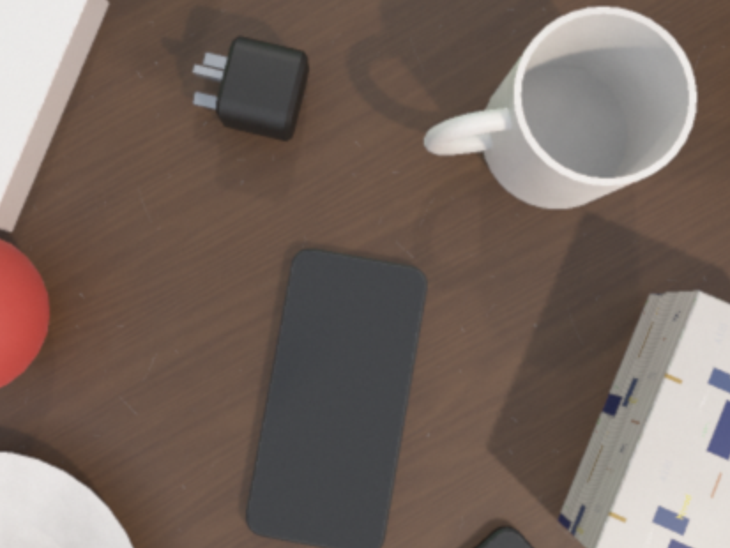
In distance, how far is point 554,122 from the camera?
494mm

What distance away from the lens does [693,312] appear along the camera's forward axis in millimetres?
428

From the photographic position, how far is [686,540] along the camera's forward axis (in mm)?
423

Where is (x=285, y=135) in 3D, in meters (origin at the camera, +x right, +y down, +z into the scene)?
(-0.041, -0.072, 0.466)

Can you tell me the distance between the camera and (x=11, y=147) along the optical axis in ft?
1.49

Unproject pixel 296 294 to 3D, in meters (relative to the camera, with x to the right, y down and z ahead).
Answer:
(-0.037, 0.011, 0.481)

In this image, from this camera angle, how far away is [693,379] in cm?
42.7

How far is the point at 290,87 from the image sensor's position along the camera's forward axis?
452mm

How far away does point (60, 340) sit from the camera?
0.48 metres

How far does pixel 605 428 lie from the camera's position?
0.47m

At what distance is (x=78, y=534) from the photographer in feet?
1.54
